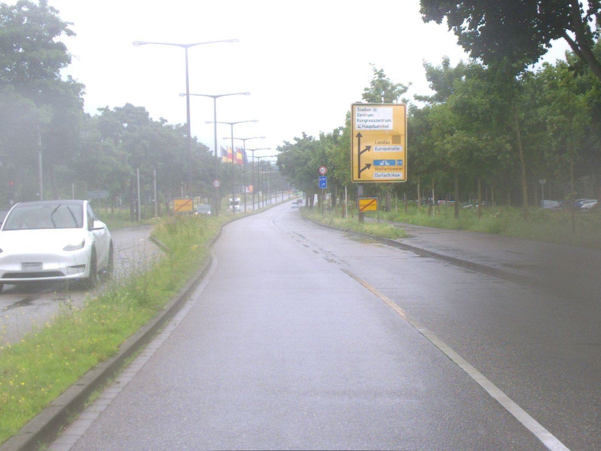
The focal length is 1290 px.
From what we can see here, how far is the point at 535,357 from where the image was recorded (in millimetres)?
12816

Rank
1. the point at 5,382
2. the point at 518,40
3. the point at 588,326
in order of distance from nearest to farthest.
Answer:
the point at 5,382 → the point at 588,326 → the point at 518,40

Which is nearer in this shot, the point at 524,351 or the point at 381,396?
the point at 381,396

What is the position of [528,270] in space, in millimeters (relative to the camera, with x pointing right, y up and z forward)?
(4551, -902, 25733)

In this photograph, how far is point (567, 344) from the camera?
14254 mm

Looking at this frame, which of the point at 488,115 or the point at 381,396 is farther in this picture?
the point at 488,115

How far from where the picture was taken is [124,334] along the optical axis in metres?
12.9

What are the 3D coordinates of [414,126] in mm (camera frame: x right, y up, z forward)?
(6128, 5311, 69493)

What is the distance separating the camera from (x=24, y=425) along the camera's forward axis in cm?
787

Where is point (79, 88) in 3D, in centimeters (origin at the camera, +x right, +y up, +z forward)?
(-1148, 708, 6682)

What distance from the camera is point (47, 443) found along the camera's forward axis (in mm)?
7620

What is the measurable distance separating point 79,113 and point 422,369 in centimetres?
6176

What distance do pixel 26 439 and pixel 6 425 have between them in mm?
327

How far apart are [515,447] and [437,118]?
63.8 metres

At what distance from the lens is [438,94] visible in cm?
6978

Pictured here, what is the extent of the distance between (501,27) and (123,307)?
742 inches

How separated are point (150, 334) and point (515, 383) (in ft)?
14.0

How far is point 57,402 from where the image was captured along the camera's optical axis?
8.71 m

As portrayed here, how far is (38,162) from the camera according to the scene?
79401 millimetres

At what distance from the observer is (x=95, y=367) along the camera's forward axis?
34.4 ft

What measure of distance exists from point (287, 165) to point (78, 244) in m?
47.5

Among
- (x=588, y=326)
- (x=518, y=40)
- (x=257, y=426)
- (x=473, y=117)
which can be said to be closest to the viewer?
(x=257, y=426)

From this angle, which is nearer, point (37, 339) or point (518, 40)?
point (37, 339)
